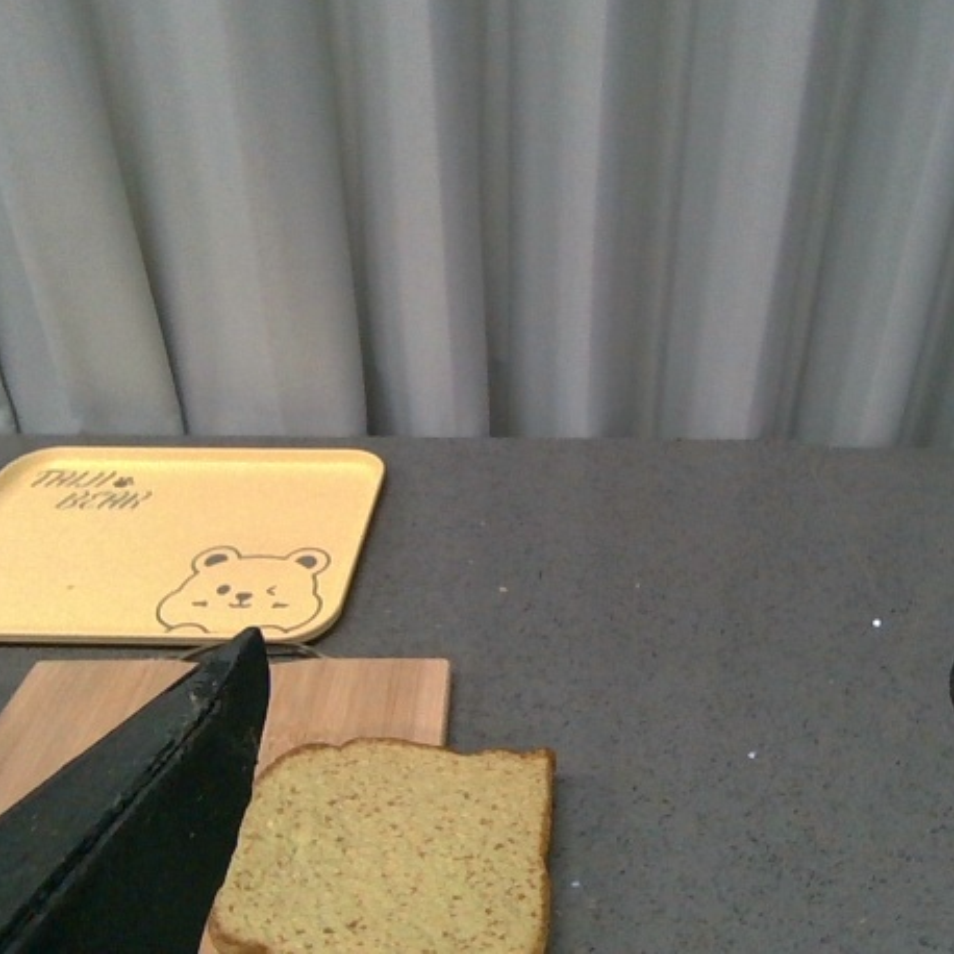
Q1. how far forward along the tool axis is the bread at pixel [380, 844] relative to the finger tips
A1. 15.4 centimeters

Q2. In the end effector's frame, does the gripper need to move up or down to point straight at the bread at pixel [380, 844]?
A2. Down

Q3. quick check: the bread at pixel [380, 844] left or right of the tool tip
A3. Left

